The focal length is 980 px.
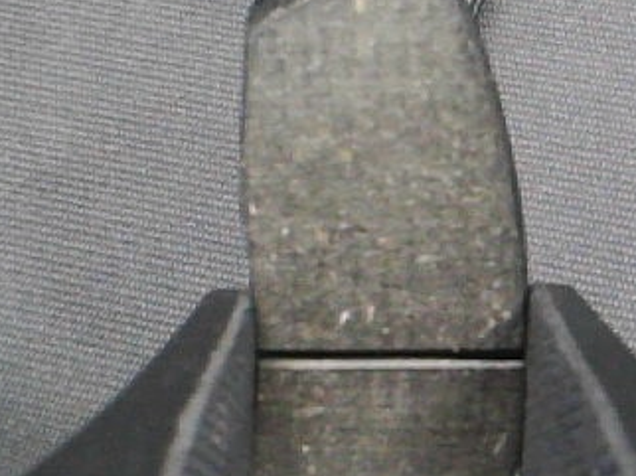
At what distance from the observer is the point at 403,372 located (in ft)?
0.384

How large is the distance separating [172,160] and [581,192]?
0.388 ft

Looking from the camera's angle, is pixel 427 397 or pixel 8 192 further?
pixel 8 192

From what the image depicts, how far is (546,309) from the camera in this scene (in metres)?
0.111

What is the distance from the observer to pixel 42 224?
29.4 cm

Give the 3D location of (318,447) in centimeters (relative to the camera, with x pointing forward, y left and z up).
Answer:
(12.0, 0.0, -2.4)

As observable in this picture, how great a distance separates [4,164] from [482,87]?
0.217 metres

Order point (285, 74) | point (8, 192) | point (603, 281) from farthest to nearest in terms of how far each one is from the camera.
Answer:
point (8, 192)
point (603, 281)
point (285, 74)

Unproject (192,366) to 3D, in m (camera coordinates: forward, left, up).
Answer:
(0.100, 0.012, -0.012)

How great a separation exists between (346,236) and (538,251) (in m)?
0.164

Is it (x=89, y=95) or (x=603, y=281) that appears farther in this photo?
(x=89, y=95)

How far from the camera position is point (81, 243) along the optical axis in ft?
0.954

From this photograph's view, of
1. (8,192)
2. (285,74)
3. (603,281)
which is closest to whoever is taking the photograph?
(285,74)

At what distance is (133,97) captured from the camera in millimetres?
296

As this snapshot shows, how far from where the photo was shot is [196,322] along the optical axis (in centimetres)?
11.2

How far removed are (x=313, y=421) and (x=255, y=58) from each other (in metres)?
0.043

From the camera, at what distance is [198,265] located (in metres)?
0.284

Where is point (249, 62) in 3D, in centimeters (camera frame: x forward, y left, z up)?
(11.6, 0.8, 2.1)

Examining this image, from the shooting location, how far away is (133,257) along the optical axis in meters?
0.287

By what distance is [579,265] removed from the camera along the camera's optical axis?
26.8 centimetres

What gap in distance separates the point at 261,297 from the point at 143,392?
0.98 inches

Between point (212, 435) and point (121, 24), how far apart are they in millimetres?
227

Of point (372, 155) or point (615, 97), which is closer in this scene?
point (372, 155)
